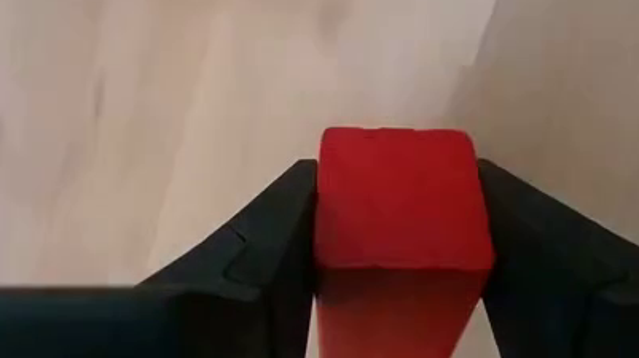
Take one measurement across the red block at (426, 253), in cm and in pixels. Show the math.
True size ≈ 2.8 cm
Edge pixels: (316, 253), (493, 253)
Size in pixels = 493 - 316 = 177 px
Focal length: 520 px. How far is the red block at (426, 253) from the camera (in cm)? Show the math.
Distance from the camera = focal length · true size / size in pixels = 520 · 2.8 / 177 = 8.2 cm
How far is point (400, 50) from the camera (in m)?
0.174
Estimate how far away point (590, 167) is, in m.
0.160
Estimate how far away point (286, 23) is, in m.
0.184
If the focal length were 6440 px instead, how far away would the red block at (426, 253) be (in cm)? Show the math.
Distance from the camera = focal length · true size / size in pixels = 6440 · 2.8 / 177 = 101.9 cm
